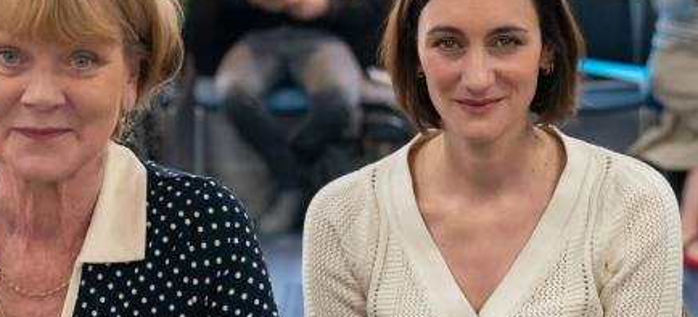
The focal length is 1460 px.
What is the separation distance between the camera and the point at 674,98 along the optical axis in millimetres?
4898

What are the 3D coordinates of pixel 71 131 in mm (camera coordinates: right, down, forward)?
(-298, -30, 1608)

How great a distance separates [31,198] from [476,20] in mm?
613

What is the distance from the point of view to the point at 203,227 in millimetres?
1710

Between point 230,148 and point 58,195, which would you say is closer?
point 58,195

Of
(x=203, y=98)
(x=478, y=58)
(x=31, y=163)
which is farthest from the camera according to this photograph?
(x=203, y=98)

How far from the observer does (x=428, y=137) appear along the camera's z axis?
2.07 m

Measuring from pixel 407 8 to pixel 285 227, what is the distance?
332 centimetres

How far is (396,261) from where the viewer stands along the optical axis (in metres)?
1.93

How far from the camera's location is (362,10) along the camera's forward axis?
17.2 feet

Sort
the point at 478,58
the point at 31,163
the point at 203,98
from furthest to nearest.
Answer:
the point at 203,98
the point at 478,58
the point at 31,163

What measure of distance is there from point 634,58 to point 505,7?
3617mm

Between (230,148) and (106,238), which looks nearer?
(106,238)

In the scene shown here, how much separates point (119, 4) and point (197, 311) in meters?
0.36

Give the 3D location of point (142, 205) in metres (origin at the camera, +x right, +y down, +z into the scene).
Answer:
(-0.24, 0.05, 1.70)

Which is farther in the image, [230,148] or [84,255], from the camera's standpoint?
[230,148]

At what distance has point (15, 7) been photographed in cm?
157

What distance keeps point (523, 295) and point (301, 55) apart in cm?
338

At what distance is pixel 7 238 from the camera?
5.64 ft

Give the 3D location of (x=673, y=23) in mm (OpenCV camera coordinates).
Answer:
(1117, -466, 4950)

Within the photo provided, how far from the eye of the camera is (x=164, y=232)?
1696 millimetres

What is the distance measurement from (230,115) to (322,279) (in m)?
3.31

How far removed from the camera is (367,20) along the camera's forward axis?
525 centimetres
